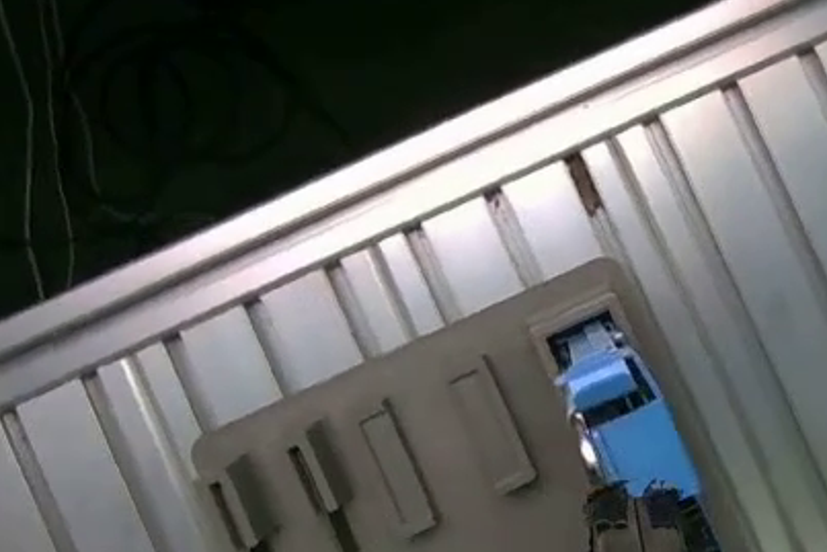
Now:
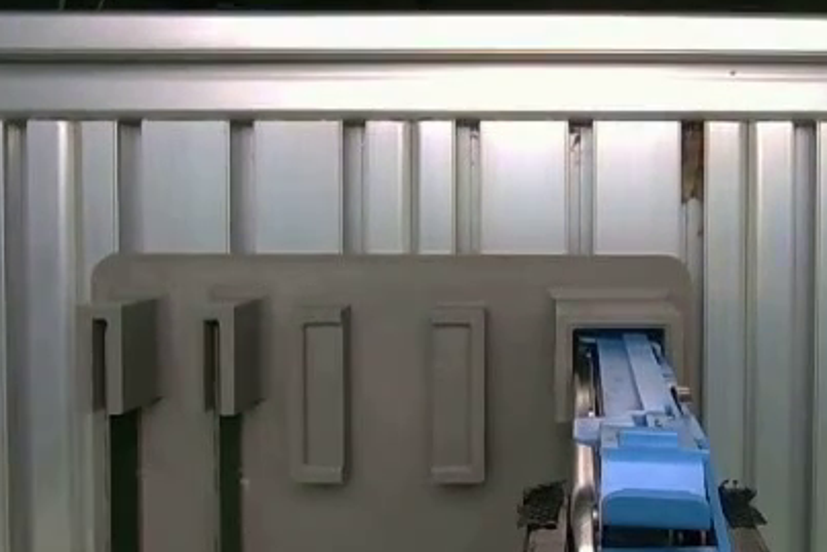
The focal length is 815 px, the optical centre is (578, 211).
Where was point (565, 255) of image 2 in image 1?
[524, 291]
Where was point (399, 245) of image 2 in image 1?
[402, 337]
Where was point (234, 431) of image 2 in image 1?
[343, 522]
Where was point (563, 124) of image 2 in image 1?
[480, 198]
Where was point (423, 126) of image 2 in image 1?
[382, 245]
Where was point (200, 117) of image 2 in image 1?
[220, 311]
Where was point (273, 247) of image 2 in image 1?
[314, 378]
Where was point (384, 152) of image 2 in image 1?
[362, 276]
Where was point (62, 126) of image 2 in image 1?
[123, 362]
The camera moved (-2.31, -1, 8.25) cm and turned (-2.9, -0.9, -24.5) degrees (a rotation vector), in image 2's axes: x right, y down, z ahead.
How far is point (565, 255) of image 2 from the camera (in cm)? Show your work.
In image 1: (524, 291)
Lens distortion: small
Without the rotation = (524, 291) rotated by (2.9, 0.9, 24.5) degrees = (517, 224)
Disparity in x = 517 − 565 = -48 px
Pixels from centre = 517 − 578 = -61 px
Depth = (focal length × move right − pixels from centre × move ahead) / disparity = (815 × (-2.31) − (-61) × 8.25) / (-48) = (-1882.65 − (-503.25)) / (-48) = -1379.4 / (-48) = 28.7 cm
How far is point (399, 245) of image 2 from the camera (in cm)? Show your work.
In image 1: (402, 337)
Lens distortion: small
Without the rotation = (402, 337) rotated by (2.9, 0.9, 24.5) degrees = (388, 215)
Disparity in y = 215 − 245 = -30 px
Pixels from centre = 215 − 211 = 4 px
Depth = (focal length × move down − pixels from centre × move ahead) / disparity = (815 × (-1) − 4 × 8.25) / (-30) = (-815 − 33) / (-30) = -848 / (-30) = 28.3 cm
